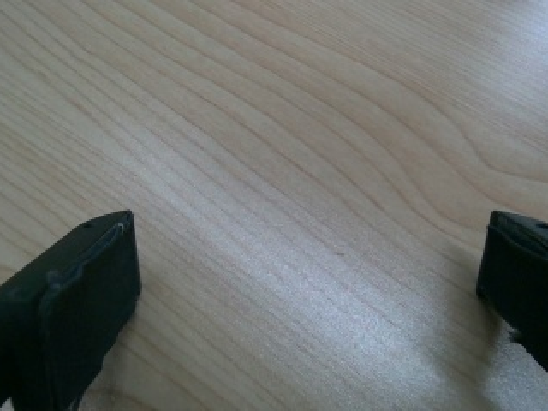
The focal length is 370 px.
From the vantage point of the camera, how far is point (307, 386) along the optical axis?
0.09 metres

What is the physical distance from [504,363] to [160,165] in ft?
0.36

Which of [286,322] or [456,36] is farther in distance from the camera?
[456,36]

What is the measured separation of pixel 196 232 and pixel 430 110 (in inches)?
3.46

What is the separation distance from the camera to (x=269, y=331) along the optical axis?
0.09 metres

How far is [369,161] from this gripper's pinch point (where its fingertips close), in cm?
2.9

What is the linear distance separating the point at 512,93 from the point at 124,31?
14.7 centimetres

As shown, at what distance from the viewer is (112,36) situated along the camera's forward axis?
145 millimetres

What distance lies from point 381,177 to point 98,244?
81mm

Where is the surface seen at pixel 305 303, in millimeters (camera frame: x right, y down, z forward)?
(8, 26, 97)

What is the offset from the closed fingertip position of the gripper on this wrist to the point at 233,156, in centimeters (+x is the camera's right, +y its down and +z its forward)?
(-2.2, -2.2, 0.6)

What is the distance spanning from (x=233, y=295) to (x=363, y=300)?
3.4 cm

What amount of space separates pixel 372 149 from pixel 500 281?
0.06 metres

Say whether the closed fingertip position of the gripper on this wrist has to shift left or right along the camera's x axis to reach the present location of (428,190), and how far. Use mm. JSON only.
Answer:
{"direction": "right", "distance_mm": 38}

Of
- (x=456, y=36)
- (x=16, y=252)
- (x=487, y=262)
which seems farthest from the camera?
(x=456, y=36)

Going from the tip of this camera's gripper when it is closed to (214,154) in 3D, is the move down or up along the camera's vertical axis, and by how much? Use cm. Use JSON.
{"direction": "up", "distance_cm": 2.3}

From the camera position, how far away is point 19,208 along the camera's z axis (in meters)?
0.11

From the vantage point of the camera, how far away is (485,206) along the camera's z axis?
0.360 ft

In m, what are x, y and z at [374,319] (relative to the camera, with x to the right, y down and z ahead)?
(0.026, 0.029, 0.095)

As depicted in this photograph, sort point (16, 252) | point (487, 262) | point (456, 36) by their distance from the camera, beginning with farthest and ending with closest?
1. point (456, 36)
2. point (16, 252)
3. point (487, 262)

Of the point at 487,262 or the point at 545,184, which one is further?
the point at 545,184

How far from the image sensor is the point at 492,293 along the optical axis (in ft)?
0.29

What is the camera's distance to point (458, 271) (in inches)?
3.97

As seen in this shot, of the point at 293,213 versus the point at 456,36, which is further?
the point at 456,36

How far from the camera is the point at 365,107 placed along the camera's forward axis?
0.418 feet

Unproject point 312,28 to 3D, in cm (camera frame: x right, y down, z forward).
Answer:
(1.5, -7.0, 14.6)

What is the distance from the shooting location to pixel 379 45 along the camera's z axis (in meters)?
0.14
